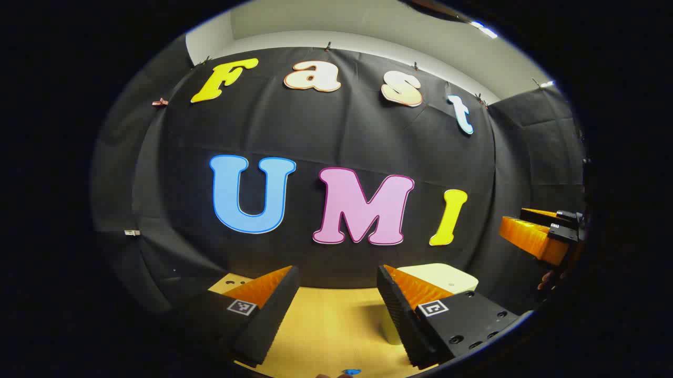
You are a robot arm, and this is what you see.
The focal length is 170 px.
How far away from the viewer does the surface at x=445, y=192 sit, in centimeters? 61.9 centimeters
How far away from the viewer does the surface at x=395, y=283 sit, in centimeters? 10.5 centimeters
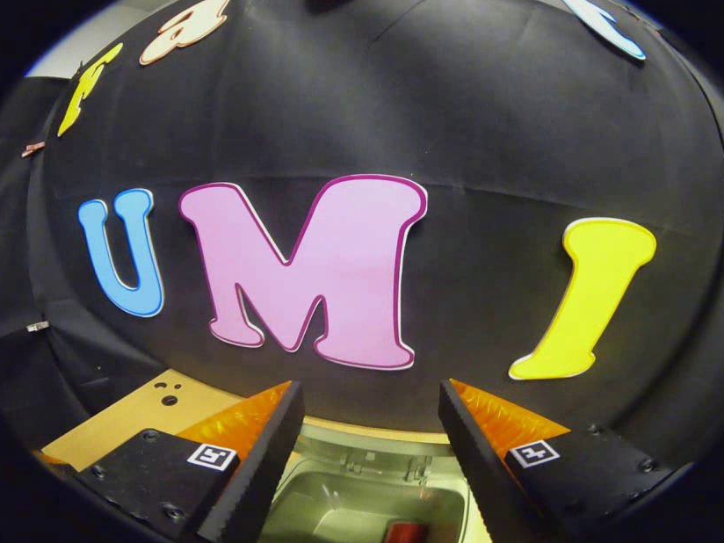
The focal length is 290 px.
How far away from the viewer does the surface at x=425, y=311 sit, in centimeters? 33.3 centimeters
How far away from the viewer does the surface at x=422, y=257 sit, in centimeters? 30.6 centimeters
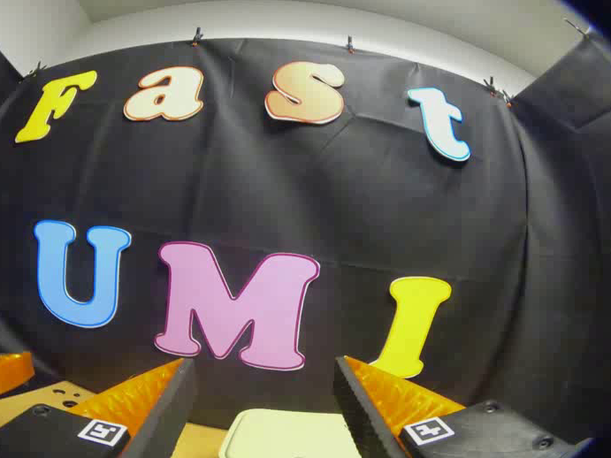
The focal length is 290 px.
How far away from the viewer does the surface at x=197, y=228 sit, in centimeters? 56.8 centimeters
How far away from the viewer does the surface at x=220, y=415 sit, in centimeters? 56.9 centimeters
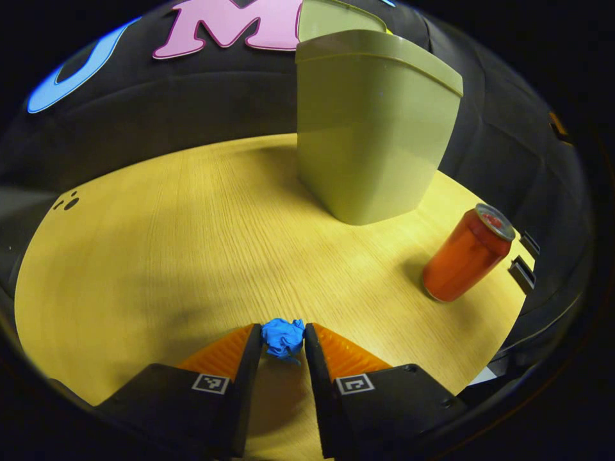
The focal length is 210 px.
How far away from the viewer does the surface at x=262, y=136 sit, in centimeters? 51.0 centimeters
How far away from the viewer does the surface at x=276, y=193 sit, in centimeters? 30.2 centimeters
